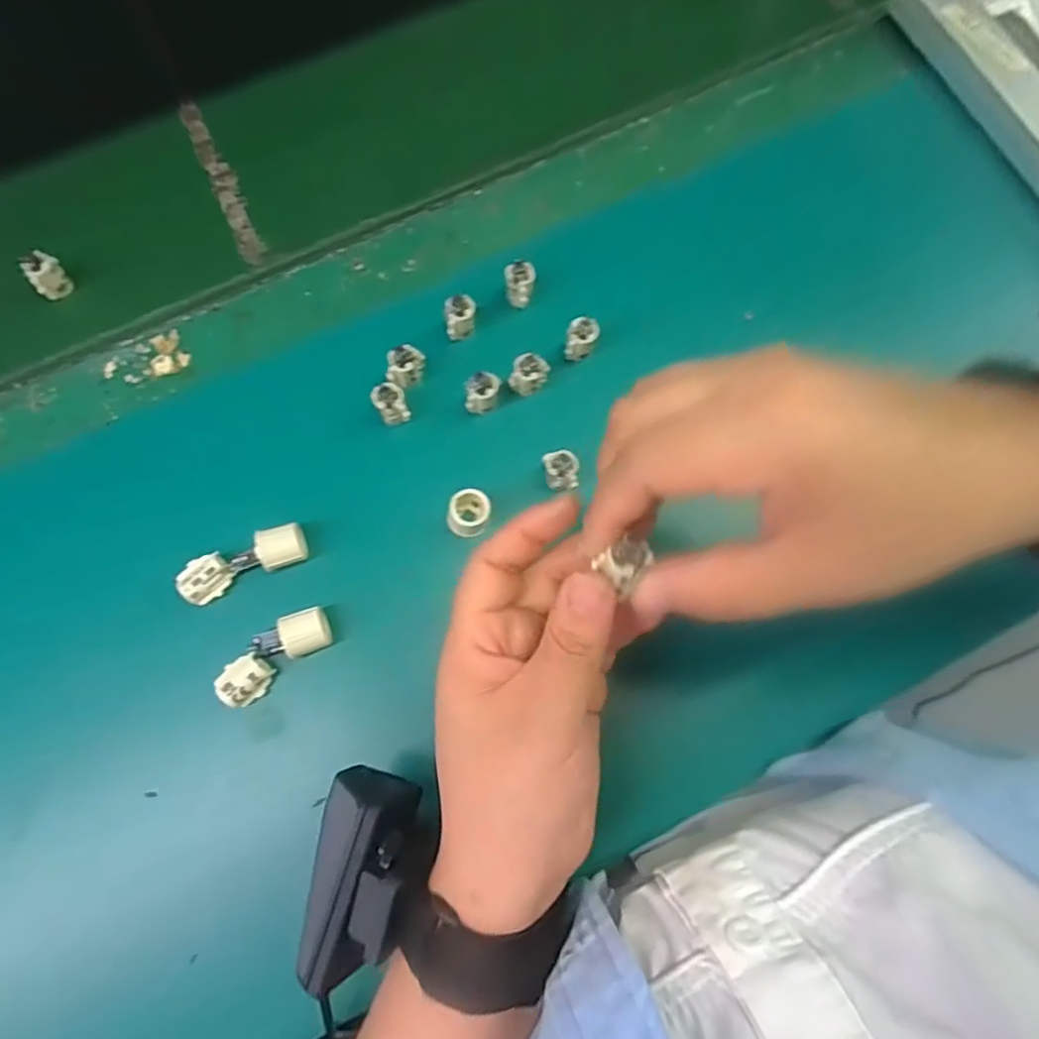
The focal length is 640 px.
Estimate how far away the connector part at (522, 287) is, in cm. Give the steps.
Endpoints: (521, 259), (521, 309)
Physical span ~ 2.7 cm
Span in the image = 309 - 259 = 50 px
Distance = focal length * physical span / span in the image = 640 * 2.7 / 50 = 34.6 cm
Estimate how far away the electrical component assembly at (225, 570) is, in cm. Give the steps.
Endpoints: (177, 592), (304, 535)
Physical span ~ 6.7 cm
Span in the image = sqrt((304 - 177)**2 + (592 - 535)**2) = 139 px
Distance = focal length * physical span / span in the image = 640 * 6.7 / 139 = 30.8 cm
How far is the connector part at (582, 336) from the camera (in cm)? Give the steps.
Endpoints: (581, 316), (581, 360)
Physical span ~ 2.3 cm
Span in the image = 360 - 316 = 44 px
Distance = focal length * physical span / span in the image = 640 * 2.3 / 44 = 33.5 cm
